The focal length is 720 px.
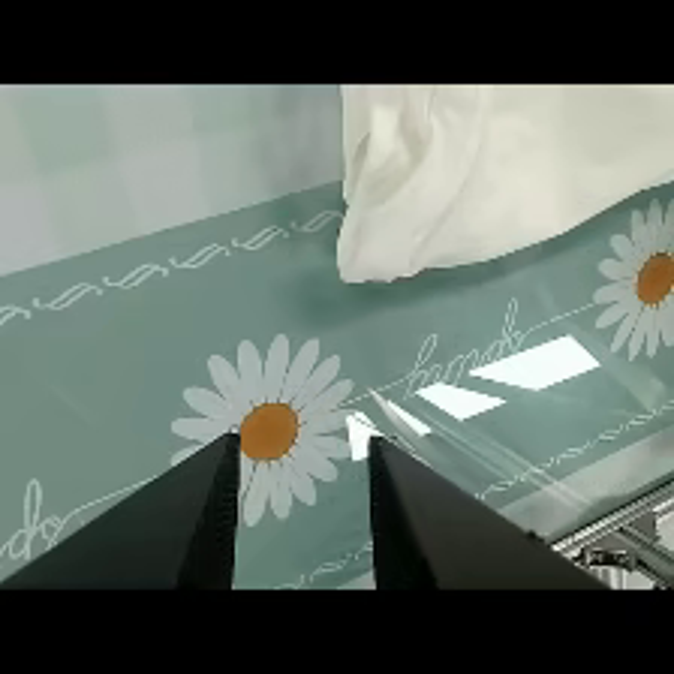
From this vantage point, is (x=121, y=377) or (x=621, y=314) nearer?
(x=121, y=377)

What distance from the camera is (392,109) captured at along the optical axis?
1.259ft

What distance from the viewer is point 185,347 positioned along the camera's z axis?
38.5 cm

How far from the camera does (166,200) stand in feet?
1.18

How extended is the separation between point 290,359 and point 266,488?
0.08m

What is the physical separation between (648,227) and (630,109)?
0.12 metres

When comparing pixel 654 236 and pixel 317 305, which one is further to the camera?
pixel 654 236

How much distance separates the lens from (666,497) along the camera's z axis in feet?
1.96

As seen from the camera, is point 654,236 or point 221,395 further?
point 654,236

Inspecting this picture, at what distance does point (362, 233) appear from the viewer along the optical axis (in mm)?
375

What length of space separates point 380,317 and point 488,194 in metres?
0.09

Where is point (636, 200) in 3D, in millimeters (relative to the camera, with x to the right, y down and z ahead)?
(222, -102, 497)

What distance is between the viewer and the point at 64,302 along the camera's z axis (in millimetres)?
351

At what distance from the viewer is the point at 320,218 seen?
0.40 meters

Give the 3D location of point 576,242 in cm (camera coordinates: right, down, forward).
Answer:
(17.6, -7.1, 48.4)

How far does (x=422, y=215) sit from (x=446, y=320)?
0.10m

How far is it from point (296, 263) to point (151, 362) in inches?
3.74

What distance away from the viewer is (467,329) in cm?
46.5

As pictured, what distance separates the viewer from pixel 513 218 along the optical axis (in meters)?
0.41

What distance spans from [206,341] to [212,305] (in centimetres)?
2.0

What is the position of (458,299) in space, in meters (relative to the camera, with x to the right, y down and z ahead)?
(0.091, -0.031, 0.455)
